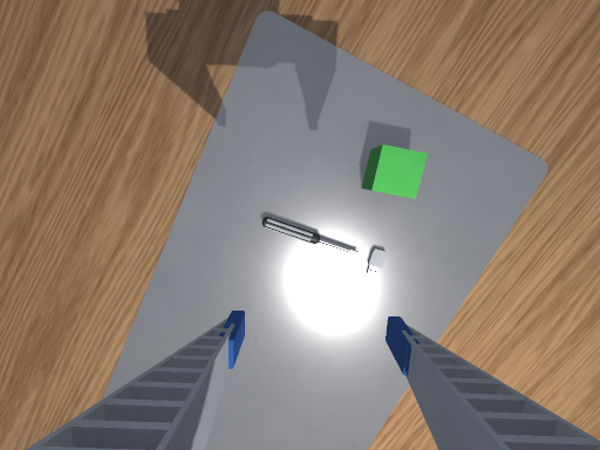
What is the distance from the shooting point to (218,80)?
275 mm

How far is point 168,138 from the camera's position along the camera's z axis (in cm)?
28.6

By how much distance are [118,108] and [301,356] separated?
36.4 centimetres

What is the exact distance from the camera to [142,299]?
0.32 meters

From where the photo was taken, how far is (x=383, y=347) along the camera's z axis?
33.0cm

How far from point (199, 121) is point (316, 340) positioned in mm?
297

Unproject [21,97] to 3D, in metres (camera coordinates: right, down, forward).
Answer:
(-0.303, -0.138, 0.279)

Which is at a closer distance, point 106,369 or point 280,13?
point 280,13

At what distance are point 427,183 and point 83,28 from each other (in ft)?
1.32

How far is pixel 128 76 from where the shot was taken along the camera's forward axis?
0.28 meters

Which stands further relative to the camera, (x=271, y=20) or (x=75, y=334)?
(x=75, y=334)

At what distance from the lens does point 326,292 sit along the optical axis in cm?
31.6

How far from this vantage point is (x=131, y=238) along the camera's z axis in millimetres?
307

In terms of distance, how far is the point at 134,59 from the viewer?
0.27 meters

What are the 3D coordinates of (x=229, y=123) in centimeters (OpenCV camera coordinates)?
(-7.8, -11.1, 28.1)

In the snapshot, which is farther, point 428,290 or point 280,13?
point 428,290

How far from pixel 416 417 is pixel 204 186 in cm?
41.3
